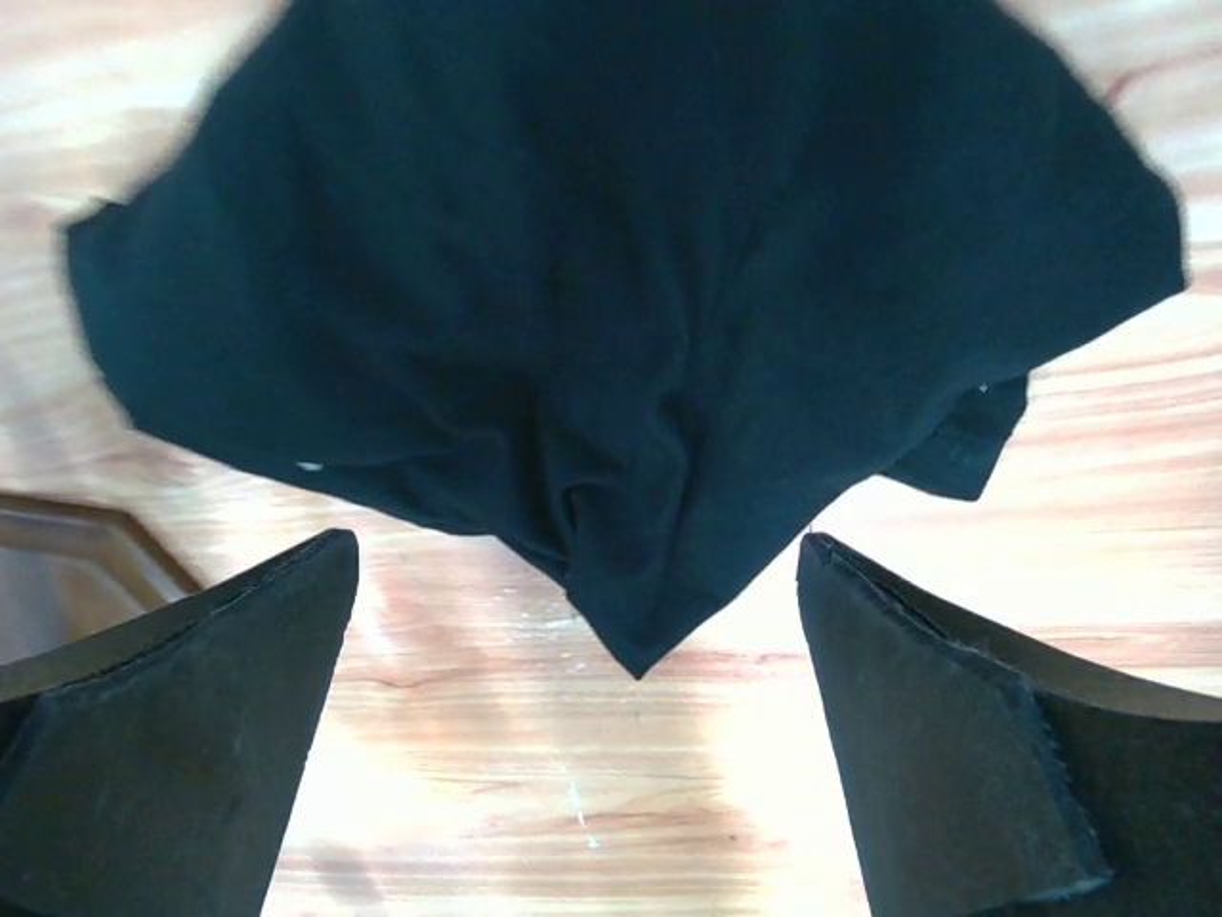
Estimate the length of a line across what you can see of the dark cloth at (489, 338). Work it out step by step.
Actual size ≈ 24.5 cm
Opposite edges: (86, 338), (1093, 338)
Apparent size = 1093 - 86 = 1007 px
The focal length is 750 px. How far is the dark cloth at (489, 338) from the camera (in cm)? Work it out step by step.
Depth = focal length * actual size / apparent size = 750 * 24.5 / 1007 = 18.2 cm
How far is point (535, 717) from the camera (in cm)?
30.6
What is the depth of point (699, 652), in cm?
27.7
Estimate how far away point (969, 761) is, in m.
0.08
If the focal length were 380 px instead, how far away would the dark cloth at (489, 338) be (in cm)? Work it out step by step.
Depth = focal length * actual size / apparent size = 380 * 24.5 / 1007 = 9.2 cm
